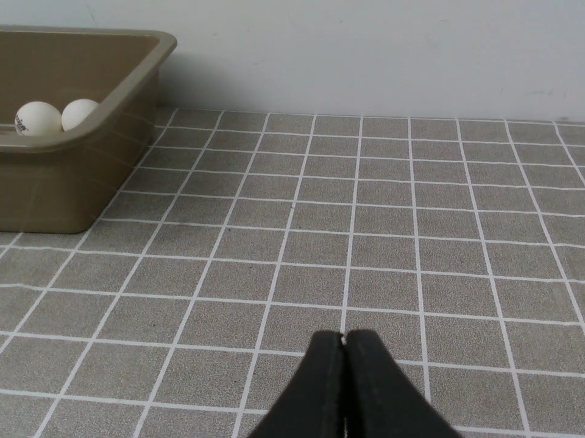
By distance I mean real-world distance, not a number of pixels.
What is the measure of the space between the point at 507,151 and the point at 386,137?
0.381 ft

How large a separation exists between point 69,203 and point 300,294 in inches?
7.03

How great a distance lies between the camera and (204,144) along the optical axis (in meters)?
0.539

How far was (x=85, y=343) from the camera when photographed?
333 mm

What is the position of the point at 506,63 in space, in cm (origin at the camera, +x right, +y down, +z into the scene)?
(21.0, -15.3, 53.4)

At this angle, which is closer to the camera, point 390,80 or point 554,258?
point 554,258

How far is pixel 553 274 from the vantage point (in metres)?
0.368

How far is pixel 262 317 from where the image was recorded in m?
0.345

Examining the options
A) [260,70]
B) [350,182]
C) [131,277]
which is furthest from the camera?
[260,70]

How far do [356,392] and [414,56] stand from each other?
499 millimetres

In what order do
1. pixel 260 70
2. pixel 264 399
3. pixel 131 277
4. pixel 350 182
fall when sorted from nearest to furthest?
pixel 264 399
pixel 131 277
pixel 350 182
pixel 260 70

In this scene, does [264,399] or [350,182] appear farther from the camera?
[350,182]

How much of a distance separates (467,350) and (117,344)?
0.204 metres

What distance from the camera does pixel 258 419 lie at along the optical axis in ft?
0.933

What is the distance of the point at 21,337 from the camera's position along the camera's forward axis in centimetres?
33.9

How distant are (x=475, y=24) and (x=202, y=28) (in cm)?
26.2

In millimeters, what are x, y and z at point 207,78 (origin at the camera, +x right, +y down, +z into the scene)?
(-88, -146, 583)

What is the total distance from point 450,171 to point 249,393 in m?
0.284

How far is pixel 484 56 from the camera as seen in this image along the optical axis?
53.3 cm

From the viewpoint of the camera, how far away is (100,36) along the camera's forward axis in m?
0.512

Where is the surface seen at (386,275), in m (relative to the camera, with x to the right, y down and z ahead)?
(0.064, 0.039, 0.373)

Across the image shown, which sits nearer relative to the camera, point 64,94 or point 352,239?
point 352,239

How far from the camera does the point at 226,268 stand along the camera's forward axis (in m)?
0.385
